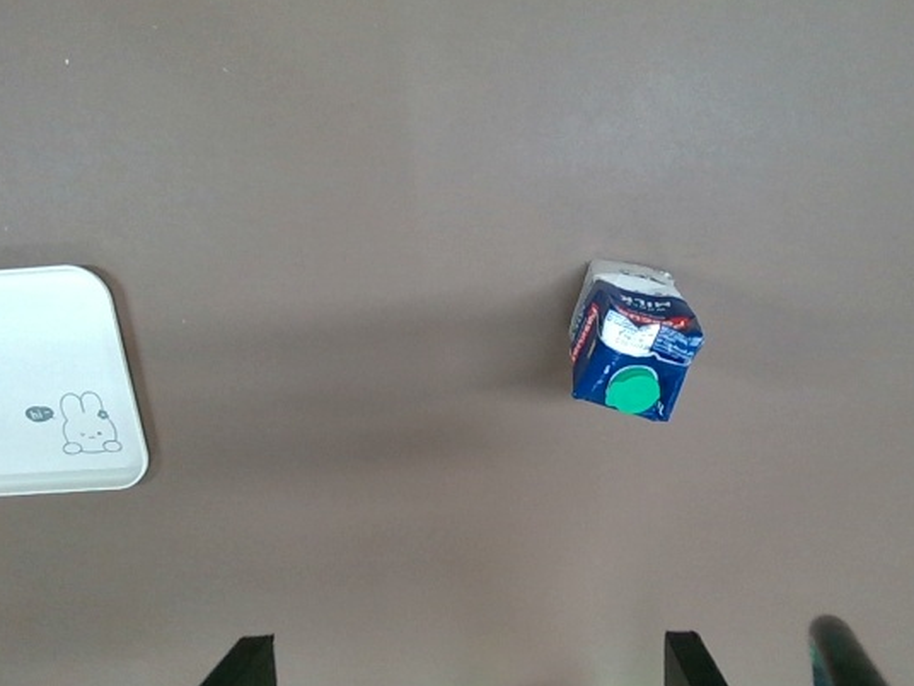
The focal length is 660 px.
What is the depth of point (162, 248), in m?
0.597
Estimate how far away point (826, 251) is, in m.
0.583
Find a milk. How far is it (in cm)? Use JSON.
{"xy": [635, 347], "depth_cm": 40.9}
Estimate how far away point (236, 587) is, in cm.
70.0
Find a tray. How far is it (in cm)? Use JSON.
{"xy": [40, 386], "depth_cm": 63.3}
